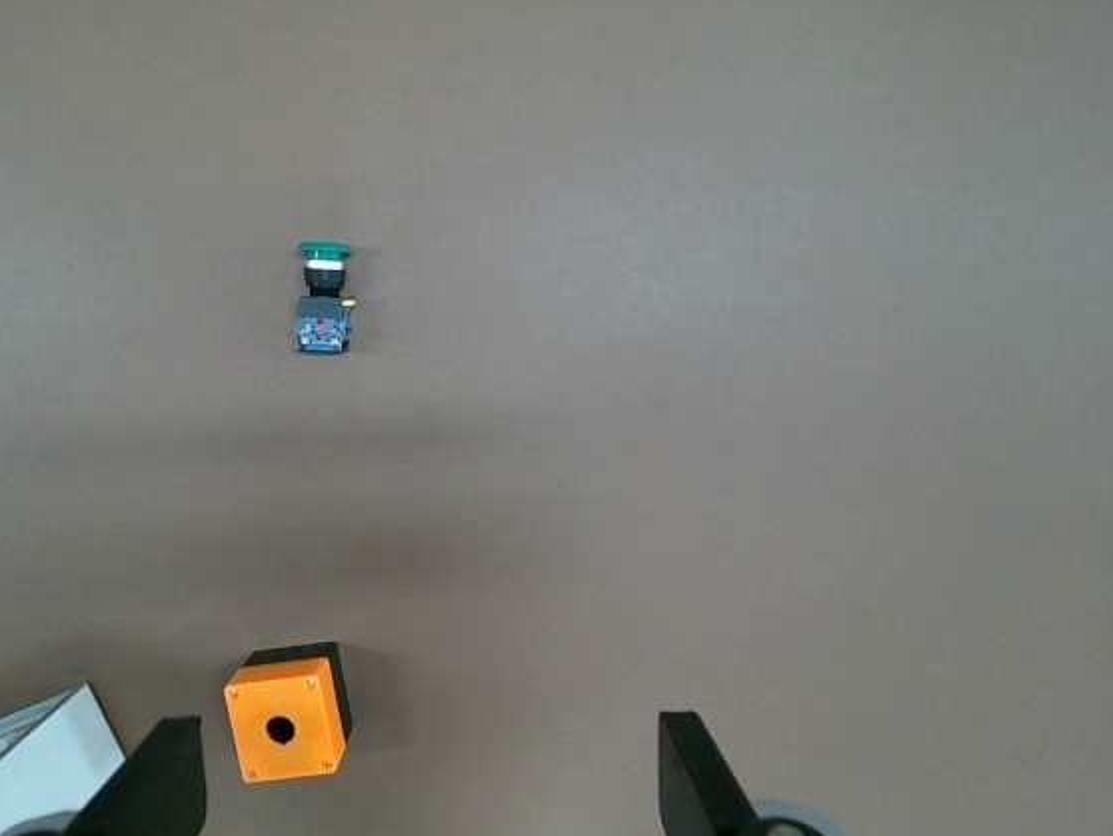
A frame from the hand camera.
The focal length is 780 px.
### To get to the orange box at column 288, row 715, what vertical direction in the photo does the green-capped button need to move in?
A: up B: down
B: down

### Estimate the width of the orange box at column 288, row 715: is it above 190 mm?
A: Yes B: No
B: No

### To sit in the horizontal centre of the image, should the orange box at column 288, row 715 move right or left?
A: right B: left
A: right

